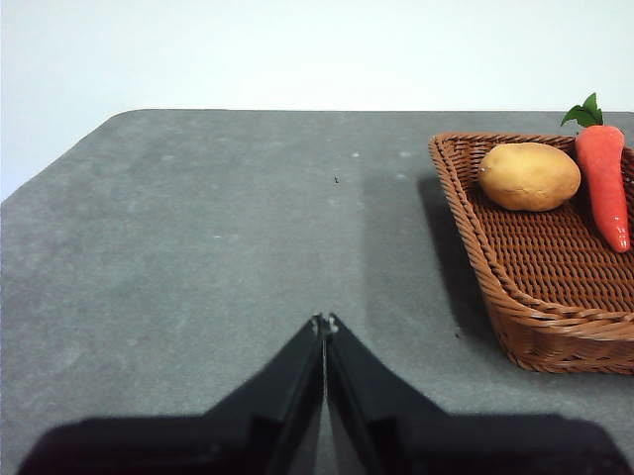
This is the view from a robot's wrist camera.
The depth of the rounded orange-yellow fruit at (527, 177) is 384 millimetres.
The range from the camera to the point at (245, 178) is 499 millimetres.
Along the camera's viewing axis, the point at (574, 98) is 753 millimetres out.
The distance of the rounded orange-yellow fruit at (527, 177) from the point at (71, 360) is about 366 millimetres.
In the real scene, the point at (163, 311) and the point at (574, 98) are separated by 743 millimetres, point to point.
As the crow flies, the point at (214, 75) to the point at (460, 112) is 397 millimetres.
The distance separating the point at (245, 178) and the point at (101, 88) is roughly 368 millimetres.
